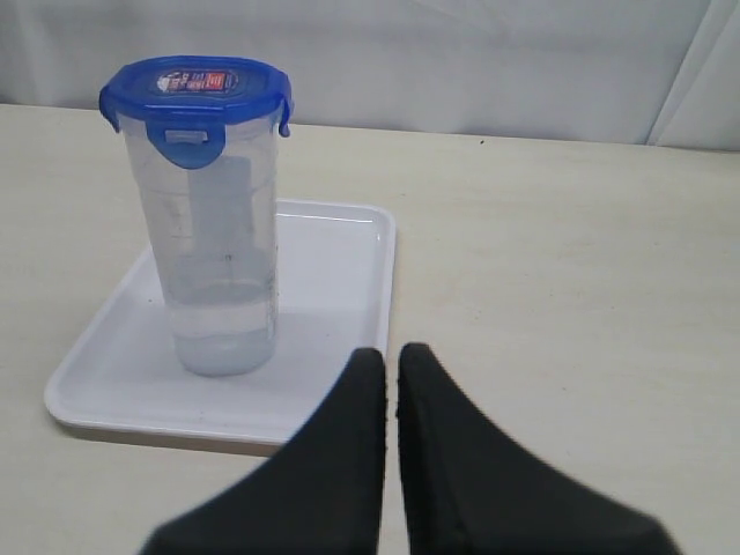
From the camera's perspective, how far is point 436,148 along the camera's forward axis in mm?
693

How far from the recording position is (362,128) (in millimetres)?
723

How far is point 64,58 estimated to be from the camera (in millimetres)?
689

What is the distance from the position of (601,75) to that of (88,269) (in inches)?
22.18

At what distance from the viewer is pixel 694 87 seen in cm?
64.4

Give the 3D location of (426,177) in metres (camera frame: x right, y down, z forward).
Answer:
(0.063, -0.084, 0.628)

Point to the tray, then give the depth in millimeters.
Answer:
(333,302), 443 millimeters

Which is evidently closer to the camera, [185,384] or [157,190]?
[157,190]

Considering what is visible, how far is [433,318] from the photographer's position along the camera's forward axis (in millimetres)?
430

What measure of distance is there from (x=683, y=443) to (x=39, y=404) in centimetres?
39.3

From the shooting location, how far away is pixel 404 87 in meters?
0.674

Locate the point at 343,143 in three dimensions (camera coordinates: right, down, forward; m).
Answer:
(-0.030, -0.132, 0.688)

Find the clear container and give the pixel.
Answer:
(221, 260)

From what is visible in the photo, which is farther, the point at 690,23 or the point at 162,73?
the point at 690,23

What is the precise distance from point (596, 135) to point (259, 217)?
52.3 centimetres

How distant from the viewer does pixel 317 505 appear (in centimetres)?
6.0

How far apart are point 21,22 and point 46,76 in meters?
0.066

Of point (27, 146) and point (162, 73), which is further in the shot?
point (27, 146)

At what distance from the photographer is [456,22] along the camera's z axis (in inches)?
24.43
